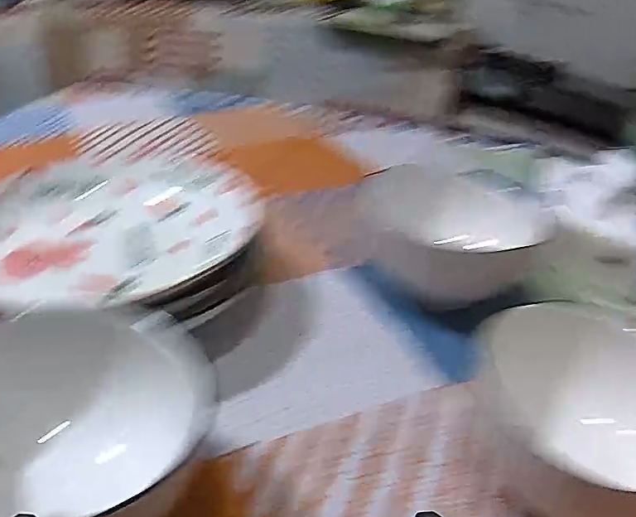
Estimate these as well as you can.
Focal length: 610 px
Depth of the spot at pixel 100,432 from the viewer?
Roughly 230 mm.
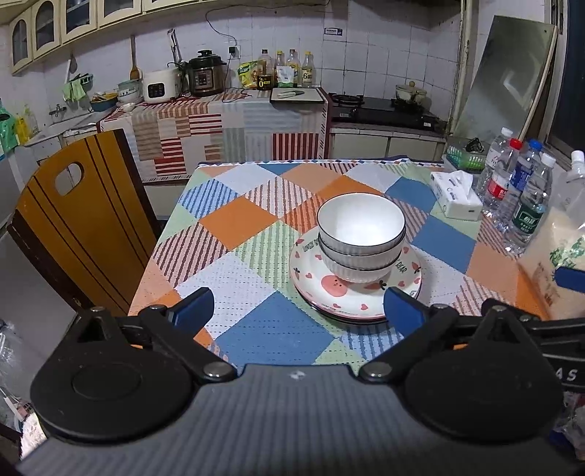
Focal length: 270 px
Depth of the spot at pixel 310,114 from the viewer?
Roughly 1361 mm.
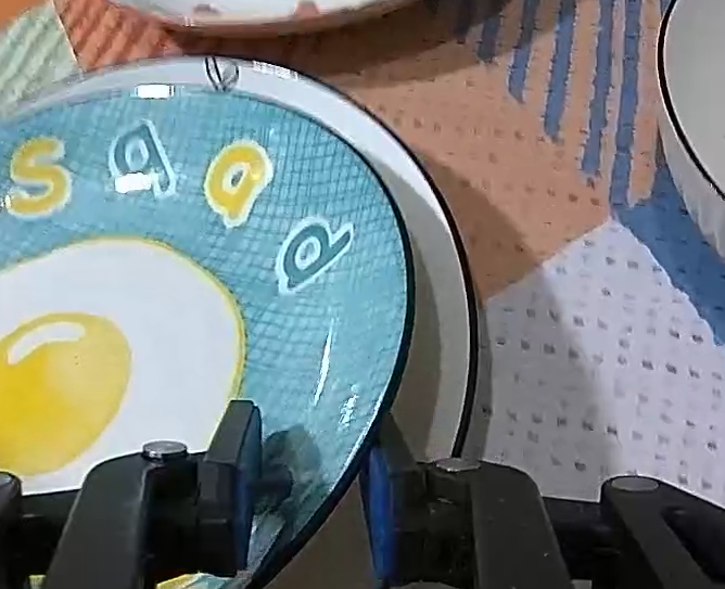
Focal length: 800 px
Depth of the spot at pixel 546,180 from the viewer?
Roughly 248 mm.
